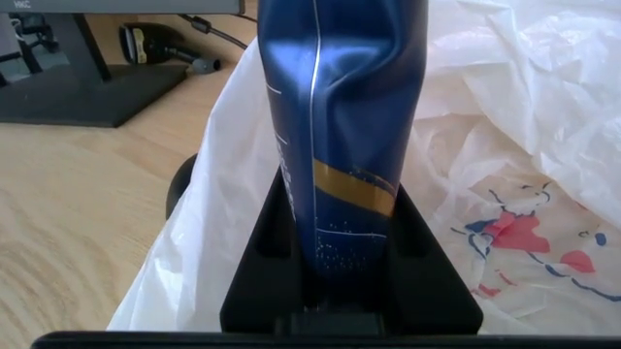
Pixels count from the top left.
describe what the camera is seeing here A gripper is holding a shiny dark blue package with a gold stripe over a white plastic bag on a wooden desk, with a monitor stand and a cable behind.
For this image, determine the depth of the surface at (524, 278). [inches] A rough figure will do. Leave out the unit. 7
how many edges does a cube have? A cube has 12 edges.
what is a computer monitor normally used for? displaying a computer's screen output
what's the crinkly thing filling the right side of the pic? It's a white plastic bag with some red and blue print on it.
